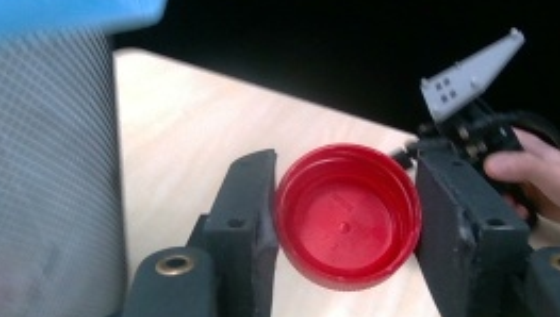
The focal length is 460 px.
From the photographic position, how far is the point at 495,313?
76mm

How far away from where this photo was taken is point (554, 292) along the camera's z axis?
0.061m

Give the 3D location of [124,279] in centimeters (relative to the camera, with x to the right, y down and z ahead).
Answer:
(-10.3, 8.1, 31.3)

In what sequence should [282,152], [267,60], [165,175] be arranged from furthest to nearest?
[267,60], [282,152], [165,175]

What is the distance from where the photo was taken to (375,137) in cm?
52.8

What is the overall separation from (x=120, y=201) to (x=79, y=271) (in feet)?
0.155

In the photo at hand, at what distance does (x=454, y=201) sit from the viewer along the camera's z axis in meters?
0.083

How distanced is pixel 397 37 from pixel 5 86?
1258 mm

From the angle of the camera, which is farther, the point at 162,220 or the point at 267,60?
the point at 267,60

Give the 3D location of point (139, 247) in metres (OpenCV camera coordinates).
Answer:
(-0.108, 0.069, 0.362)

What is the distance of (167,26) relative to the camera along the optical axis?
63.58 inches

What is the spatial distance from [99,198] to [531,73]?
1.247 meters

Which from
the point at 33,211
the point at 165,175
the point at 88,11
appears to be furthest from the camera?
the point at 165,175

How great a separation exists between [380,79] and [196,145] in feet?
3.334

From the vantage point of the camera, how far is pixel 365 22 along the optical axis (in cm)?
131.9

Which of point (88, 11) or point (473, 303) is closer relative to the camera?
point (473, 303)

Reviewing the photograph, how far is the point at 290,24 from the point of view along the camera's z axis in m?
1.425

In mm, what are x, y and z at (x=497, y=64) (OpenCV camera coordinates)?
(164, -71, 339)

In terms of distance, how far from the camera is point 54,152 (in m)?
0.196

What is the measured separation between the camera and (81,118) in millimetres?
204

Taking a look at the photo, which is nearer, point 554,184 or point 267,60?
point 554,184

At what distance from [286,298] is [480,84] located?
0.702 ft

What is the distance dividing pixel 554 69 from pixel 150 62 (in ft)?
3.420
